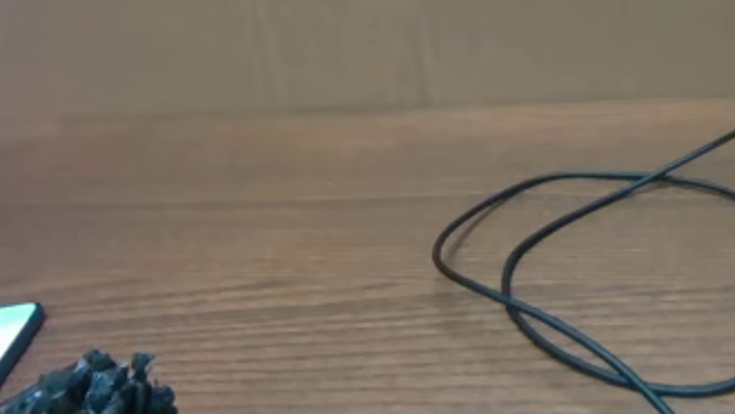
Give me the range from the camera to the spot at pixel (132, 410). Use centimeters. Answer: About 10.1 centimeters
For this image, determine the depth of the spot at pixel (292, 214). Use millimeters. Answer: About 529 millimeters
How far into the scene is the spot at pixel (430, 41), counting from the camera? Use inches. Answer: About 24.6 inches
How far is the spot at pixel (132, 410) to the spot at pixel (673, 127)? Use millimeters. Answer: About 512 millimeters
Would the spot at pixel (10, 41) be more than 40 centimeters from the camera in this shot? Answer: Yes
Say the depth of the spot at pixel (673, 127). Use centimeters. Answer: About 53.0 centimeters
